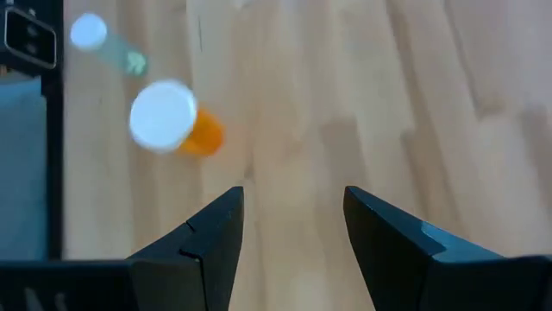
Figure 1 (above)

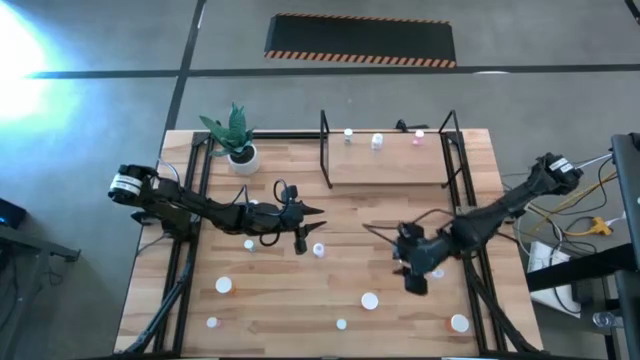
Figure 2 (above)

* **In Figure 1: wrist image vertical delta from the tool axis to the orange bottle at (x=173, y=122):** Up: 13 millimeters.
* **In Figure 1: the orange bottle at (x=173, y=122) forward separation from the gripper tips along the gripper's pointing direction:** 81 millimeters.
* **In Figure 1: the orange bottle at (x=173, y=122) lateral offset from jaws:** Left: 77 millimeters.
